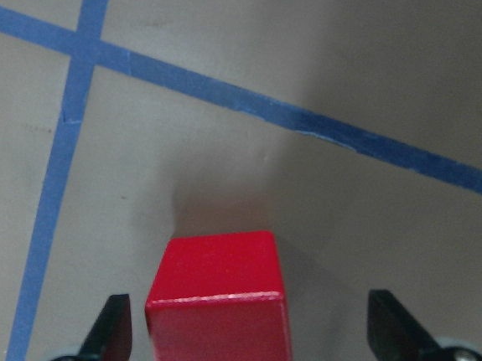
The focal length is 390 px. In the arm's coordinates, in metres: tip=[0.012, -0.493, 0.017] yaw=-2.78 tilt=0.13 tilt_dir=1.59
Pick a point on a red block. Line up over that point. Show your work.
Red block: at (216, 304)
Spot straight below the gripper: (246, 300)
Gap right in the image ≈ -0.010 m
Gap up in the image ≈ 0.016 m
Image right, in the arm's axes = (cos(yaw), sin(yaw)) = (cos(-2.78), sin(-2.78)) = (-0.935, -0.354)
Image up, in the arm's axes = (-sin(yaw), cos(yaw)) = (0.354, -0.935)
Move = gap right * image right + gap up * image up = -0.010 * (-0.935, -0.354) + 0.016 * (0.354, -0.935) = (0.015, -0.011) m
Target = tip + move = (0.012, -0.493) + (0.015, -0.011) = (0.027, -0.504) m
Distance to move = sqrt(0.015^2 + (-0.011)^2) = 0.019 m
Already lined up (within 0.02 m)? 0.019 < 0.02, so yes
